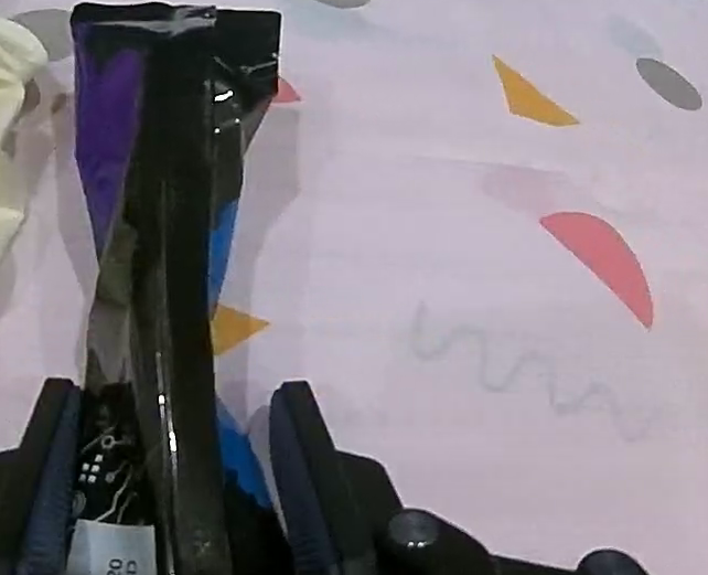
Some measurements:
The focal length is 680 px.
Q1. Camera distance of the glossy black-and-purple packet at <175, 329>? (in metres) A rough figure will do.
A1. Around 0.10 metres

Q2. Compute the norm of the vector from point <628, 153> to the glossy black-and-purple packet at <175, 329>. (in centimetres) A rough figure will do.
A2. Around 17 centimetres

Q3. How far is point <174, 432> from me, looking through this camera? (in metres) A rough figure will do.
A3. Around 0.09 metres

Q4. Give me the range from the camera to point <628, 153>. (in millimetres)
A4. Around 212 millimetres

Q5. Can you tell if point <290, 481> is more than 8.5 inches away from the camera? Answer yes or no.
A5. No

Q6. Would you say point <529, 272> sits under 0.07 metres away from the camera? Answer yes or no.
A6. No

